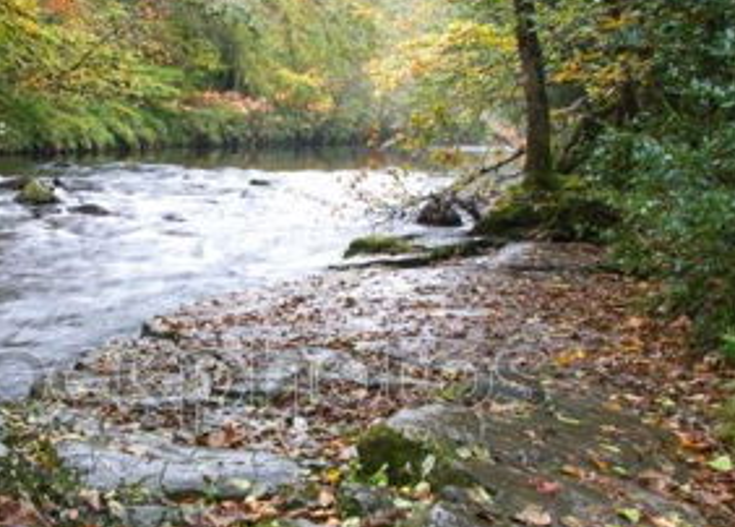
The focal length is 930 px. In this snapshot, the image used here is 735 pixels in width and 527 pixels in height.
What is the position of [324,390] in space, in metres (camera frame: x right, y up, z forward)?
(-0.32, -0.91, 6.74)

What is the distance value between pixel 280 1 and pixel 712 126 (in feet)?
107

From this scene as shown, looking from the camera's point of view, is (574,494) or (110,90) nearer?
(574,494)

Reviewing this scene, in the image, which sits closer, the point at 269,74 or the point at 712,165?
the point at 712,165

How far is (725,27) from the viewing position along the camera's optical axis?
9.64 meters

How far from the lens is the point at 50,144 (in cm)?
3109

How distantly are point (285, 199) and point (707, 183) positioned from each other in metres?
14.3

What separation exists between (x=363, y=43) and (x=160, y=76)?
1437cm

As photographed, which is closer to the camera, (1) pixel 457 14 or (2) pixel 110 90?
(1) pixel 457 14

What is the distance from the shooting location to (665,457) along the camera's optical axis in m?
5.65

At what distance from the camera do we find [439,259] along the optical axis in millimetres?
12341

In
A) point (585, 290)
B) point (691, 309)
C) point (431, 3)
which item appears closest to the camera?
point (691, 309)

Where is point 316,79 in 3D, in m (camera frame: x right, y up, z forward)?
(-2.43, 7.69, 41.48)

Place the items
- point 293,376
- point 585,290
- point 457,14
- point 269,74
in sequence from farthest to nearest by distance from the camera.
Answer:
1. point 269,74
2. point 457,14
3. point 585,290
4. point 293,376

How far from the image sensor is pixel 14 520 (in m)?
4.20

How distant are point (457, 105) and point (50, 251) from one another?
6566 mm

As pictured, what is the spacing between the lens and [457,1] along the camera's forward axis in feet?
48.5

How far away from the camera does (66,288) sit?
11664 millimetres

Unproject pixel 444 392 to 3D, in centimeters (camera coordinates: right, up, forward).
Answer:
(47, -85, 629)

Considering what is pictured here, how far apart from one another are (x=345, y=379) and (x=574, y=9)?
5.77 meters

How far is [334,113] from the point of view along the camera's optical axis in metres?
49.9

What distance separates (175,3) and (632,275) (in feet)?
20.9

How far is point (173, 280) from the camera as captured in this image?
12451 mm
